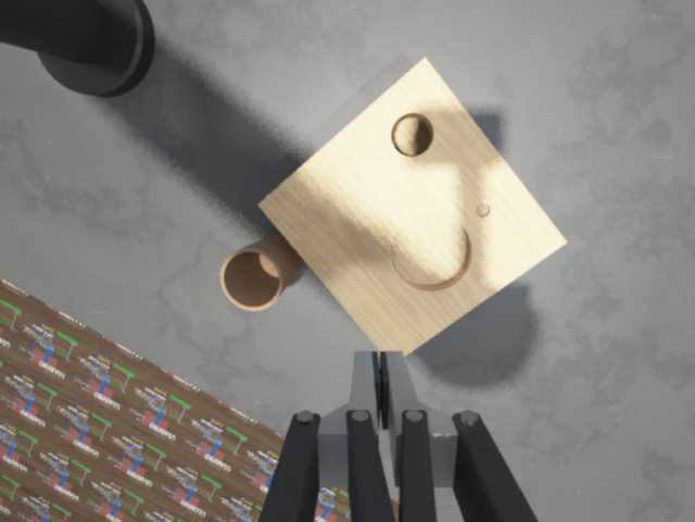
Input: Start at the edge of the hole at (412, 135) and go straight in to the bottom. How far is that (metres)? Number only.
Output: 0.040
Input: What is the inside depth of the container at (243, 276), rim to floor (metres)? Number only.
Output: 0.071
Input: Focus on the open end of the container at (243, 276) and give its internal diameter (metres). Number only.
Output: 0.038
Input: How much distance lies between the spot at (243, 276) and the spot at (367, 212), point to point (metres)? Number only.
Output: 0.108
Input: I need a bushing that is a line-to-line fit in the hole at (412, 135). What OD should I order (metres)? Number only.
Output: 0.027
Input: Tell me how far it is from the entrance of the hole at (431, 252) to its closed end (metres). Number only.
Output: 0.011
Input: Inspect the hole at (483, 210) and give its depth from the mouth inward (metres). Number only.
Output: 0.005
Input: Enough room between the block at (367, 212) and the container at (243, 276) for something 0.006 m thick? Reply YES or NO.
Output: YES
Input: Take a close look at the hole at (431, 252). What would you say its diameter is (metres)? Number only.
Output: 0.053
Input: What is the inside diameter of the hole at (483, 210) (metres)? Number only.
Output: 0.009
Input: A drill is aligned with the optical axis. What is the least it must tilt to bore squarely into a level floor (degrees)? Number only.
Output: 14
